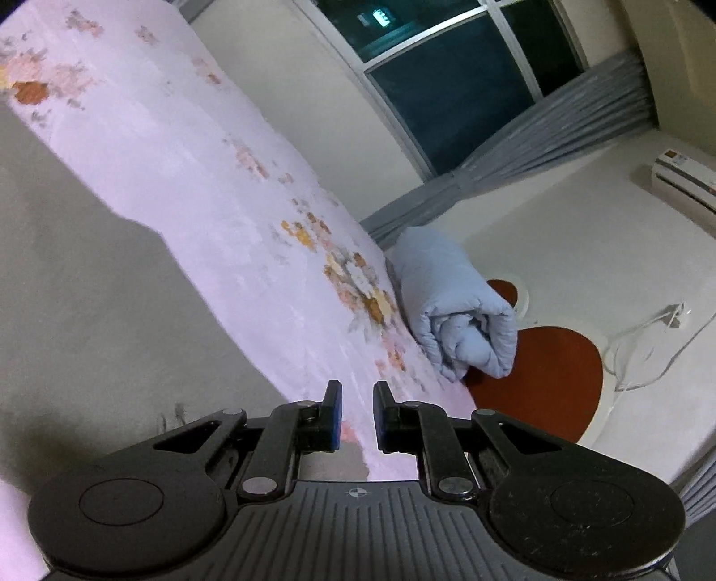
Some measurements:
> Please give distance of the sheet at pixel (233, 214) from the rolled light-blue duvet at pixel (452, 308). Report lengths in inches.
around 28.5 inches
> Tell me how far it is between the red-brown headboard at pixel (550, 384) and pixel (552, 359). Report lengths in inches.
around 4.2 inches
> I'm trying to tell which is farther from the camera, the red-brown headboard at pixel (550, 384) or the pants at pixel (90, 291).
the red-brown headboard
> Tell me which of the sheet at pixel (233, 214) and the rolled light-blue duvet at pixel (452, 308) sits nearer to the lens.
the sheet
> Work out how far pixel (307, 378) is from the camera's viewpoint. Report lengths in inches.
around 16.3 inches
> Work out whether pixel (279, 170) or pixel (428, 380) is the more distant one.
pixel (428, 380)
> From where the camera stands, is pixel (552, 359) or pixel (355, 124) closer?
pixel (552, 359)
